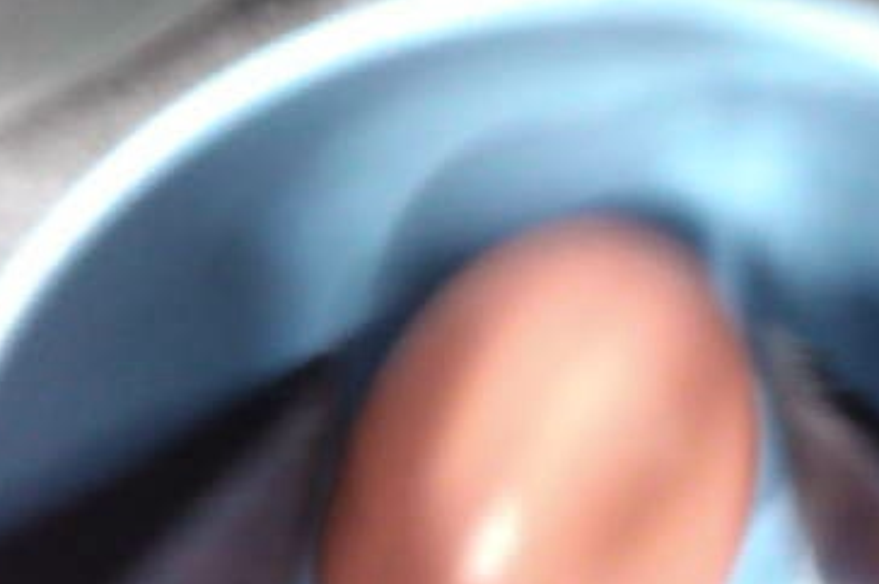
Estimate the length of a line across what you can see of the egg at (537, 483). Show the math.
Actual size ~ 4.6 cm
Opposite edges: (336, 483), (754, 483)
Apparent size = 754 - 336 = 418 px
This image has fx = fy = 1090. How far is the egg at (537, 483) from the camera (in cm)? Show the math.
Depth = focal length * actual size / apparent size = 1090 * 4.6 / 418 = 12.0 cm
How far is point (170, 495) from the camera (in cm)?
9.2
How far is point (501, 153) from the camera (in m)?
0.123
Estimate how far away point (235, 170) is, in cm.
10.1
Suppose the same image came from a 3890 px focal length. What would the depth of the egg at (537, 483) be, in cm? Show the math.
Depth = focal length * actual size / apparent size = 3890 * 4.6 / 418 = 42.8 cm
